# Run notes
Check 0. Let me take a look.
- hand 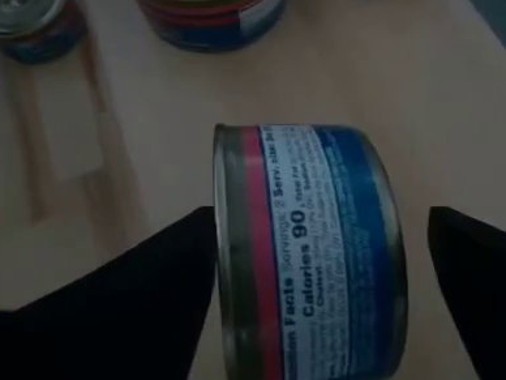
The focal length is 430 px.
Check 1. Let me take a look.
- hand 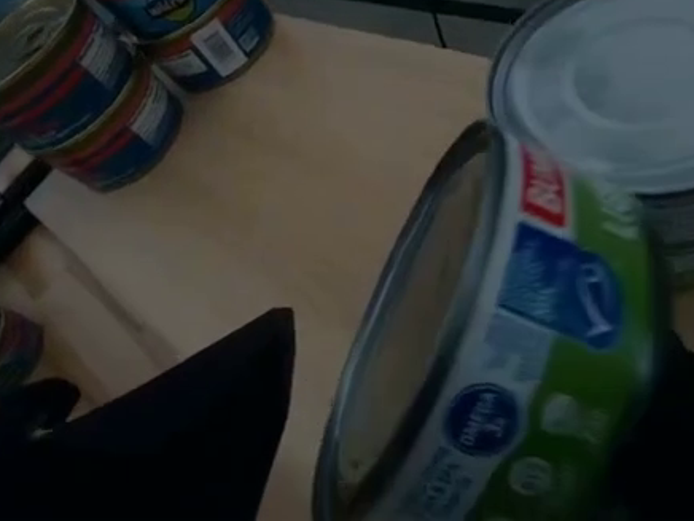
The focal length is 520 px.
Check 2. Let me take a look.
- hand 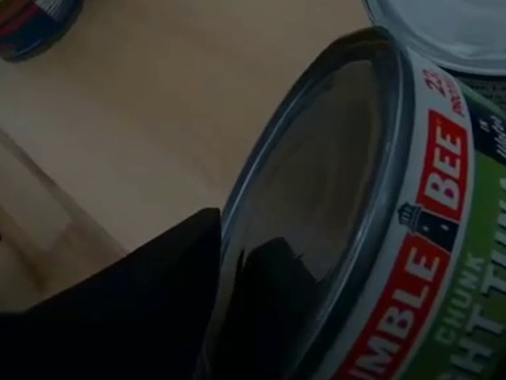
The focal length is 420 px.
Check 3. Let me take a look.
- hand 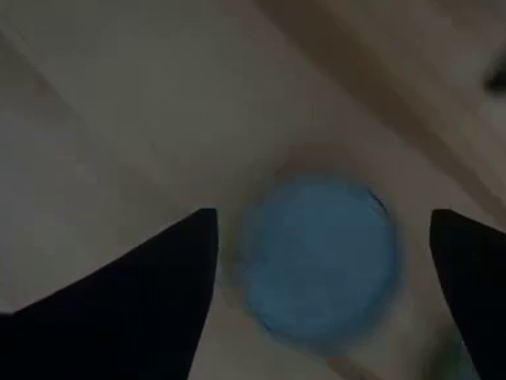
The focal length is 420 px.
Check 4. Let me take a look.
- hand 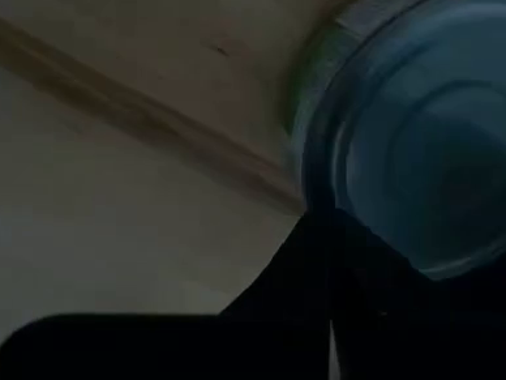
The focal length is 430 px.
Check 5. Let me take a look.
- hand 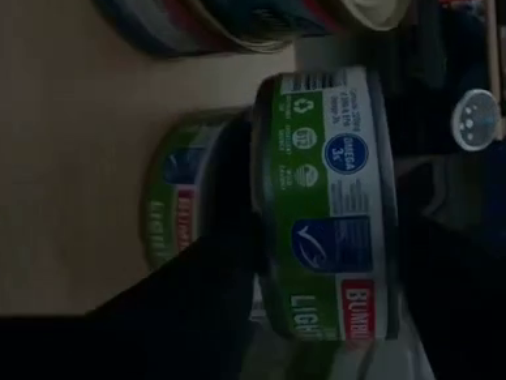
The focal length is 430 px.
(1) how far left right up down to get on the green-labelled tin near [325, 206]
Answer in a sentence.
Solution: Lining up the fingers on the green-labelled tin near [325, 206] means moving them 2 mm to the left and 10 mm up.
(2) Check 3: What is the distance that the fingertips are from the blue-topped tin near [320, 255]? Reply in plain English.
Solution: Straight-line range from the fingertips to the blue-topped tin near [320, 255]: 130 mm.
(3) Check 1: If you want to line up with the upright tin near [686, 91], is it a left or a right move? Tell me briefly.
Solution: The upright tin near [686, 91] lies to the gripper's right.
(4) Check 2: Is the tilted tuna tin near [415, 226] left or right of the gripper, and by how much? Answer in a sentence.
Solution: The left-right offset of the tilted tuna tin near [415, 226] with respect to the end effector is 9 mm to the right.
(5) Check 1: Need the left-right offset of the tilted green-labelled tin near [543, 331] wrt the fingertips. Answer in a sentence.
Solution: The arm's lateral step to align the jaws with the tilted green-labelled tin near [543, 331] is 11 mm to the right.
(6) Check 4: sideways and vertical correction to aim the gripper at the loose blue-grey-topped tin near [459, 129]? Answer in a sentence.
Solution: To face the loose blue-grey-topped tin near [459, 129] head-on, the hand should translate 33 mm to the right and 23 mm up.
